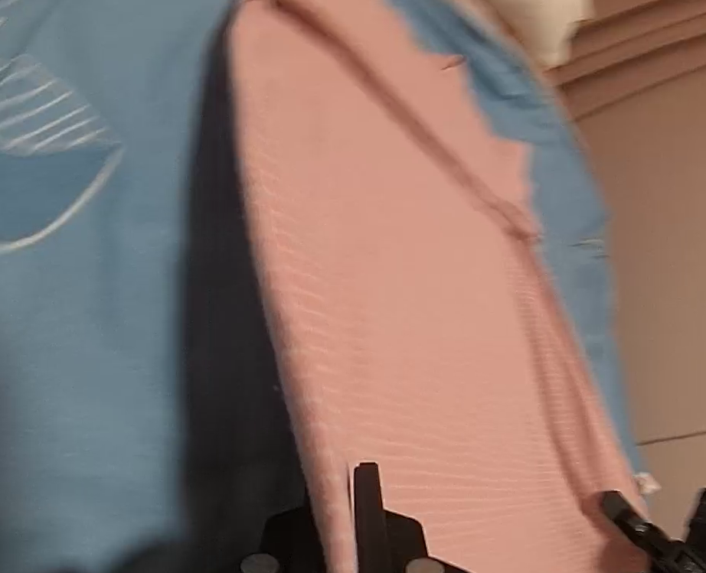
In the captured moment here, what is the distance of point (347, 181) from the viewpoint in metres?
0.226

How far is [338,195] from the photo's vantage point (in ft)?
0.706

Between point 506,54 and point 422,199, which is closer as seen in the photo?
point 422,199

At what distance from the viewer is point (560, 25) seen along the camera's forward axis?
65.0 cm

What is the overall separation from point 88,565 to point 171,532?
24 millimetres

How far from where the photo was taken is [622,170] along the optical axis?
1.459 metres

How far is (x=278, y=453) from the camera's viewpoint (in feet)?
0.440

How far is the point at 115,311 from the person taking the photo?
11.0 centimetres

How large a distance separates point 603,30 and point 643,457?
1397 mm

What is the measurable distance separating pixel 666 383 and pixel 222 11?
1.382 metres

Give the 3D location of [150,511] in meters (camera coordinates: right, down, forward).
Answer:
(-0.049, 0.053, 0.096)

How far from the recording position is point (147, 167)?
0.136 m

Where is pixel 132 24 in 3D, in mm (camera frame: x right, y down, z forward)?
(-86, -108, 152)

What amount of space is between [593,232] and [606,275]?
9.7cm

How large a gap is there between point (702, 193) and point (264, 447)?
5.392ft

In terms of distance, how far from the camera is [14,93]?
103 mm

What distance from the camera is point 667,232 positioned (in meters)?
1.273

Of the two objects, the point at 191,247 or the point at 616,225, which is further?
the point at 616,225

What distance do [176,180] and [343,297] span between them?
0.262 ft

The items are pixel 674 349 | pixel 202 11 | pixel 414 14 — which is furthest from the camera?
pixel 674 349

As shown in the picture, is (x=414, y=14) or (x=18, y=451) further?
(x=414, y=14)

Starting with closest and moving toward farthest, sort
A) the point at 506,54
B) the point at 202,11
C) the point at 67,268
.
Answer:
1. the point at 67,268
2. the point at 202,11
3. the point at 506,54

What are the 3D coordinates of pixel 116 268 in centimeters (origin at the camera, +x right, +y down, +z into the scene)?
(-6.3, -0.7, 11.6)
